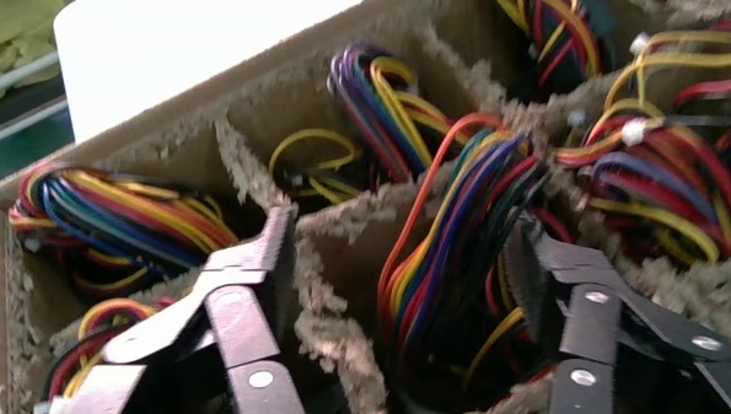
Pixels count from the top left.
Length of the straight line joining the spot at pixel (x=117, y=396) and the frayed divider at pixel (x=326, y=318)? About 9.4 cm apart.
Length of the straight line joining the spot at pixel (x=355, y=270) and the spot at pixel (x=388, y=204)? About 2.9 cm apart.
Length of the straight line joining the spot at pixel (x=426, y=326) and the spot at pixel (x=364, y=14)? About 14.3 cm apart.
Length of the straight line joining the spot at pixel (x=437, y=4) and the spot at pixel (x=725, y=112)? About 12.6 cm apart.
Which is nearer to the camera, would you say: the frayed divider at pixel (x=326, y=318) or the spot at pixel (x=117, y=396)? It's the spot at pixel (x=117, y=396).
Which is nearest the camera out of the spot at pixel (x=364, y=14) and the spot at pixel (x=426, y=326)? Pretty sure it's the spot at pixel (x=426, y=326).
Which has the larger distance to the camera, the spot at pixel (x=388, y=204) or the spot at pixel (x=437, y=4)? The spot at pixel (x=437, y=4) lies farther out.
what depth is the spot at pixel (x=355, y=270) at I'd say 20.2 cm.
